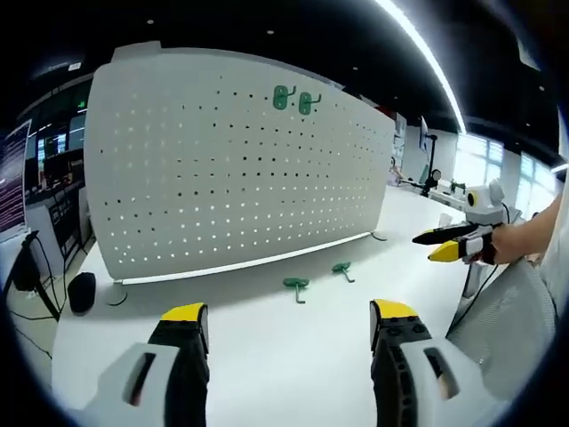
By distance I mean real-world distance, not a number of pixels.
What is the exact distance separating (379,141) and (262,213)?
0.371m

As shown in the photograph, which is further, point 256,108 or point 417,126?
point 417,126

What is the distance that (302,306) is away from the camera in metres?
0.274

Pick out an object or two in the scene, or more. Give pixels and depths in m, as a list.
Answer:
- white pegboard [231,169]: 0.278 m
- white table [267,356]: 0.185 m

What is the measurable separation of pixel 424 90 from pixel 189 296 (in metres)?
4.443

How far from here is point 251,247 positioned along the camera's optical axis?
350 mm

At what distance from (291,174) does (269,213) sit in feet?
0.263

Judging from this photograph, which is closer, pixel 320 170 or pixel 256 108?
pixel 256 108

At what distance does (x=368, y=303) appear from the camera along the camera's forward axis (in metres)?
0.283

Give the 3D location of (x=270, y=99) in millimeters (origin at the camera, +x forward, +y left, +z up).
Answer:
(263, 26, 192)

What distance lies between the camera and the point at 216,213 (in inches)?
11.42

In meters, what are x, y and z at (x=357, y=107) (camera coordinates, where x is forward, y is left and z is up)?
(0.360, -0.164, 0.254)

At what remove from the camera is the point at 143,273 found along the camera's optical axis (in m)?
0.249

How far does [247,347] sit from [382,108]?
202.51 inches

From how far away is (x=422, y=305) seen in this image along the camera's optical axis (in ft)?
0.864

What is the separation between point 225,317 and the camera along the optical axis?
0.235m

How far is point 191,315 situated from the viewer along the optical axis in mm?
82

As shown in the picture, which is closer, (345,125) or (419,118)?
(345,125)
